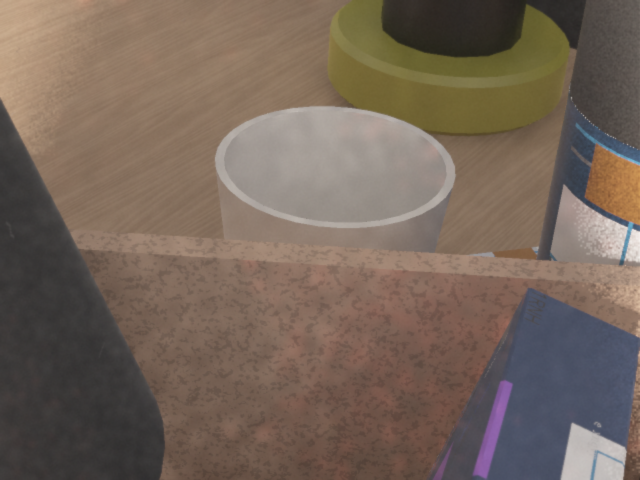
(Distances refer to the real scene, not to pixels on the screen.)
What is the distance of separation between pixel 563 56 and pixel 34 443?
19.29 inches

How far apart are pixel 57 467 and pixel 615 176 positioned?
0.590 ft

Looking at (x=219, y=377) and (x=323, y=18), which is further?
(x=323, y=18)

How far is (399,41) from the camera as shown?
654 millimetres

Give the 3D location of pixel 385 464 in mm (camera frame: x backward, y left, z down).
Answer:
(-365, -20, 69)

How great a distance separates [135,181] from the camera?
585 millimetres

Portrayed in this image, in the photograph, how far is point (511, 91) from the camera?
0.63m

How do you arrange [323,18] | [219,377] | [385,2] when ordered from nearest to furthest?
[219,377] → [385,2] → [323,18]

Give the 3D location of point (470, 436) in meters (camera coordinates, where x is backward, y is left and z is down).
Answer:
(-0.269, -0.034, 0.044)

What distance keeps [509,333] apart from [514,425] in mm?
43

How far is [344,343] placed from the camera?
34.0 centimetres

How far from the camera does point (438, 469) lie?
0.31 meters

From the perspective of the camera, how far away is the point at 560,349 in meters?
0.28

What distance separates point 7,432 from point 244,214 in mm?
165

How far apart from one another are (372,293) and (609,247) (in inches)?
2.87

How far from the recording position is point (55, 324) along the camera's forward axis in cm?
22.9

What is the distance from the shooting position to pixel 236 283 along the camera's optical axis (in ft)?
1.08

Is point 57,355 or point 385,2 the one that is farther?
point 385,2

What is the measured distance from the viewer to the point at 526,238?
0.56m

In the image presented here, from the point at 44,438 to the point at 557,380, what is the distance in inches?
4.42

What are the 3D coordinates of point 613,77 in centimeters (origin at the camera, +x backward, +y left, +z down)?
(-32.6, -8.0, -4.5)

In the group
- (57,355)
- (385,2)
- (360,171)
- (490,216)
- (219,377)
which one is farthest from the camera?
(385,2)

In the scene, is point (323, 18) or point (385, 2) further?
point (323, 18)
